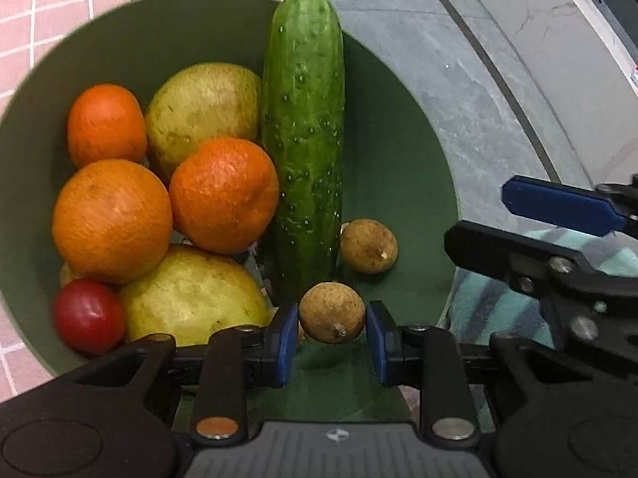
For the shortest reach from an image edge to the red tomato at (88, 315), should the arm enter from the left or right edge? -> Left
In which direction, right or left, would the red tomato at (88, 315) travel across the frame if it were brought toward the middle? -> Right
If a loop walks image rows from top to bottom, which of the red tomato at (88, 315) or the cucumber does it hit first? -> The cucumber
